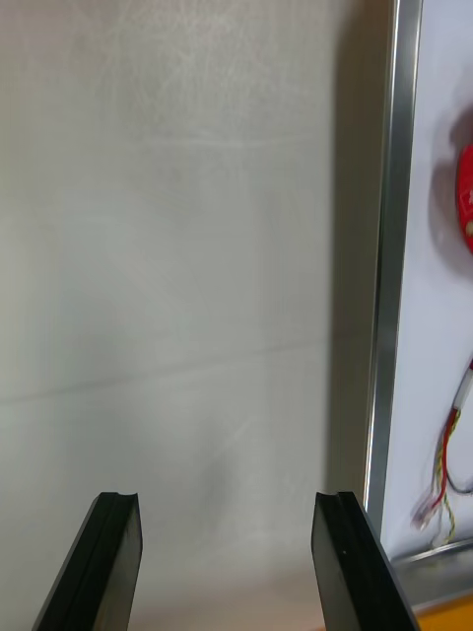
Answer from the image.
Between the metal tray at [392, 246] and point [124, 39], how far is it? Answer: That's roughly 0.140 m.
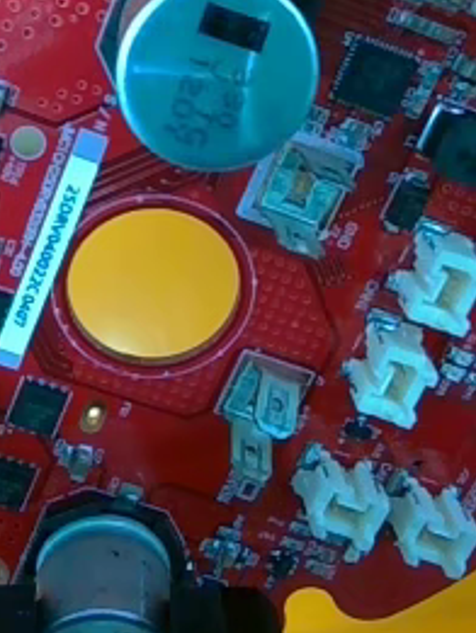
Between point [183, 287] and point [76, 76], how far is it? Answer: That's roughly 0.131 m.
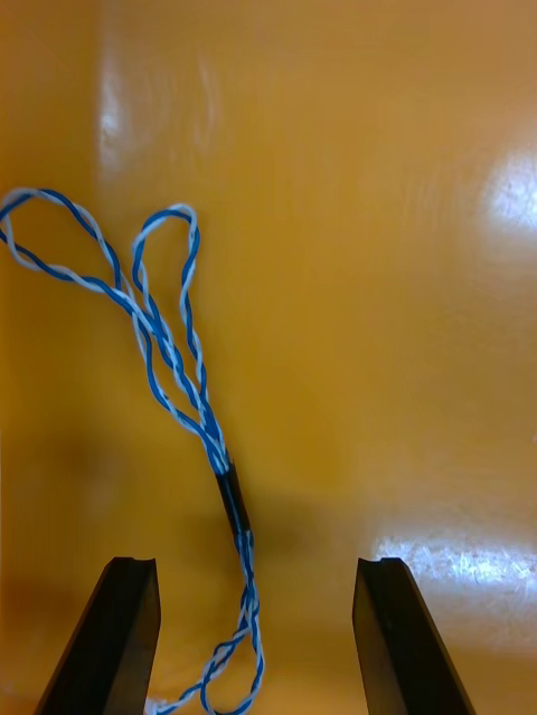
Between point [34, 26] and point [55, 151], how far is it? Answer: That's roughly 0.023 m.
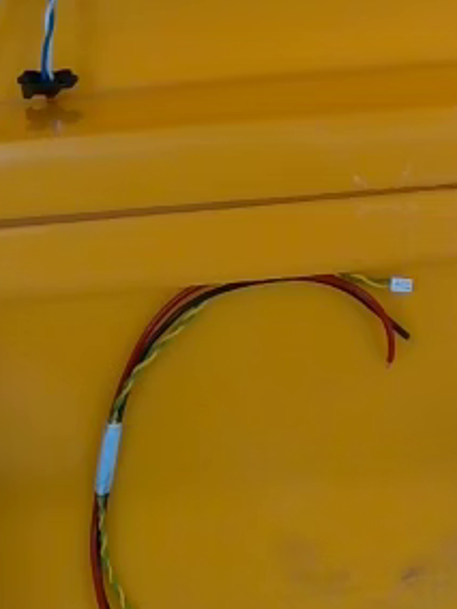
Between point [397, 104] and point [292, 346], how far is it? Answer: That's roughly 0.089 m.
